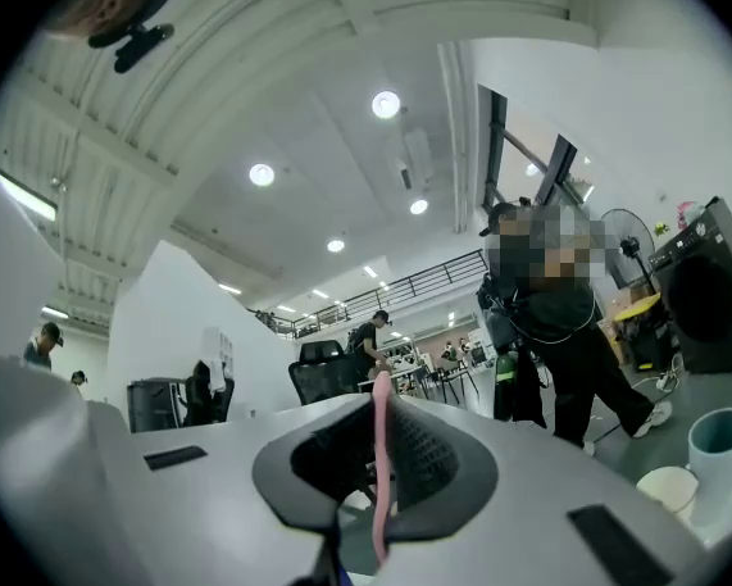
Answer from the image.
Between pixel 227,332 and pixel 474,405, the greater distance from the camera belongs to pixel 227,332.
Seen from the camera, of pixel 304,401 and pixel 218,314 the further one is pixel 218,314.
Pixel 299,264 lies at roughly 7.84 m from the camera.
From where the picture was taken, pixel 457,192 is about 4.87 m away.
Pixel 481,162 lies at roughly 3.75 m from the camera.
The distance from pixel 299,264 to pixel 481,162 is 7.14 m.
